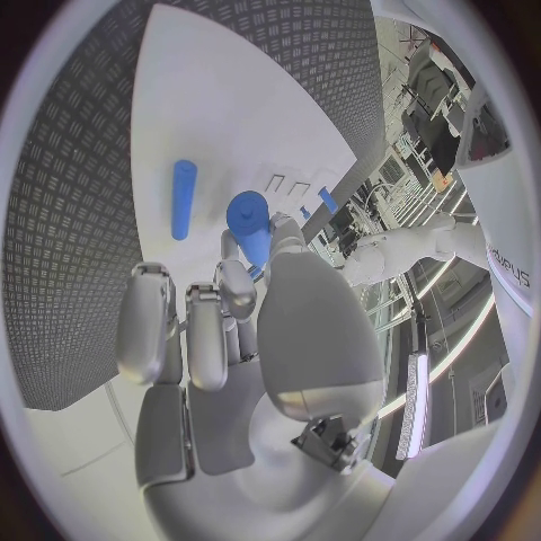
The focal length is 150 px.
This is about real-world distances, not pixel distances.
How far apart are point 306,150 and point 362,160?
0.265 meters

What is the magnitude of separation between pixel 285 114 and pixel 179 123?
3.16 inches

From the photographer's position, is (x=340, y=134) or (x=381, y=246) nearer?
(x=340, y=134)

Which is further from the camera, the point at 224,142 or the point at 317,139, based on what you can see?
the point at 317,139

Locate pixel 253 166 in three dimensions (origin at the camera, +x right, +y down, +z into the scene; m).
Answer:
(-0.011, -0.072, 0.121)

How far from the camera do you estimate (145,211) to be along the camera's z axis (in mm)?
84

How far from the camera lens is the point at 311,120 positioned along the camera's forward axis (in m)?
0.115

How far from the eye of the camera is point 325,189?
249 millimetres

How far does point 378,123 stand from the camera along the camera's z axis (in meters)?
0.189

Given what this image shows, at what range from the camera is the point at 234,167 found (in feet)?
0.359

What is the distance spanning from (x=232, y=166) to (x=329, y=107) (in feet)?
0.373

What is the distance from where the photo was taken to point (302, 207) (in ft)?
0.857

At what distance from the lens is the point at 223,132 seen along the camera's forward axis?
3.20 inches

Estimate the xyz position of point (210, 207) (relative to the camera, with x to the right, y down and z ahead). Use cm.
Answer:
(-4.9, -4.4, 12.5)

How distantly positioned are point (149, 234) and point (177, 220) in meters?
0.033

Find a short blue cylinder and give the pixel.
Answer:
(251,225)

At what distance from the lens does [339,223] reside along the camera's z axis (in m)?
1.618
